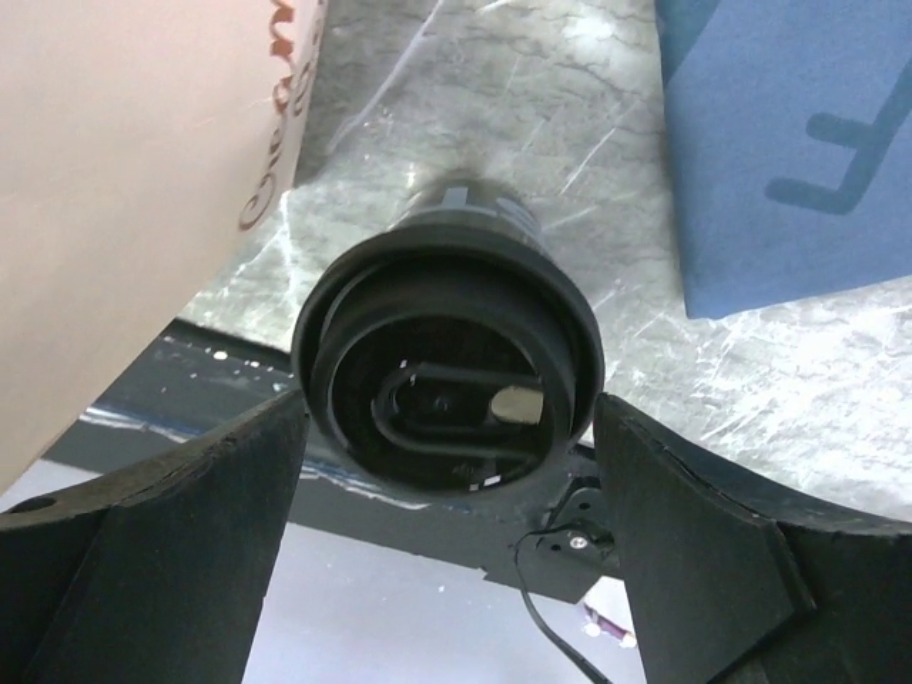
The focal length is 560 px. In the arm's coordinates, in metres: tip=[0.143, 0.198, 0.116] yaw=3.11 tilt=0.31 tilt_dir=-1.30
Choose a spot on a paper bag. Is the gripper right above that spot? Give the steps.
Paper bag: at (153, 114)
Going straight down, the gripper lands at: (446, 408)
Gap right in the image ≈ -0.052 m
Gap up in the image ≈ 0.075 m
Image right, in the arm's axes = (cos(yaw), sin(yaw)) = (cos(3.11), sin(3.11)) = (-1.000, 0.032)
Image up, in the arm's axes = (-sin(yaw), cos(yaw)) = (-0.032, -1.000)
Move = gap right * image right + gap up * image up = -0.052 * (-1.000, 0.032) + 0.075 * (-0.032, -1.000) = (0.050, -0.077) m
Target = tip + move = (0.143, 0.198) + (0.050, -0.077) = (0.193, 0.121) m
Distance to move = sqrt(0.050^2 + (-0.077)^2) = 0.092 m
Lined up (within 0.02 m)? 0.092 >= 0.02, so no
